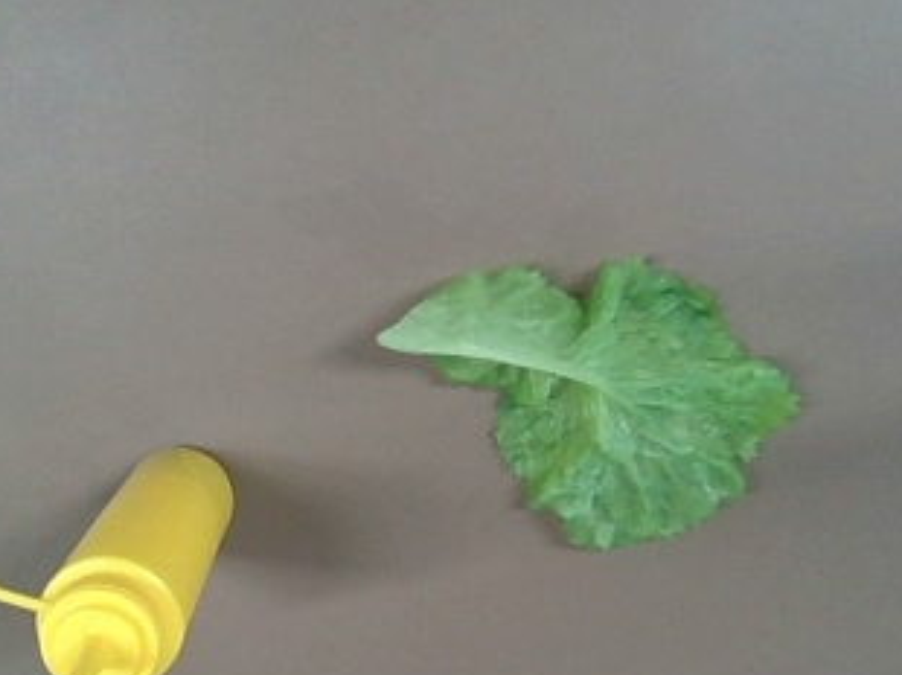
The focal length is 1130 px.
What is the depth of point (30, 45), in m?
0.456
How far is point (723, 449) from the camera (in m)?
0.476
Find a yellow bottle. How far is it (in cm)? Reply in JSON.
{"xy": [114, 609], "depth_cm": 35.3}
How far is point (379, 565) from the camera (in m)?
0.501
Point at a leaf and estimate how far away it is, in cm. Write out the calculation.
Position in the image: (638, 408)
Opposite edges: (499, 268), (718, 505)
Span in pixels = √((718 − 499)² + (505 − 268)²) = 323 px
True span ≈ 13.9 cm
Distance = focal length × true span / span in pixels = 1130 × 13.9 / 323 = 48.6 cm
